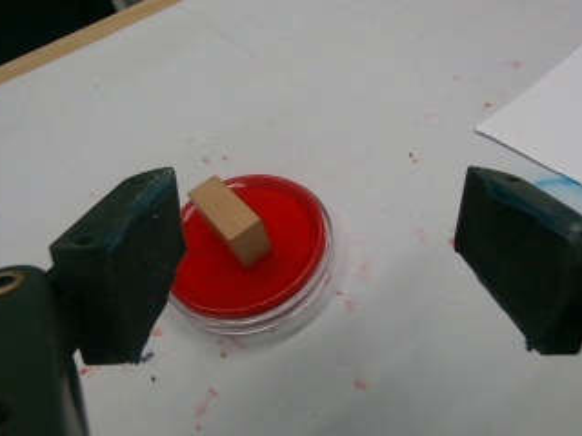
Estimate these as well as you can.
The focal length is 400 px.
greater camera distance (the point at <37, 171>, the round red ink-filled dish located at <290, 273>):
The point at <37, 171>
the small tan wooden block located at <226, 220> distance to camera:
0.156 m
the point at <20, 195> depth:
0.252 m
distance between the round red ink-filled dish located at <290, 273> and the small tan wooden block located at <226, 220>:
0.034 m
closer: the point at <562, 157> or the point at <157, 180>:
The point at <157, 180>
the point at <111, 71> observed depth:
0.330 m
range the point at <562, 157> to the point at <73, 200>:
0.270 m
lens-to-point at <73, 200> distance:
0.239 m
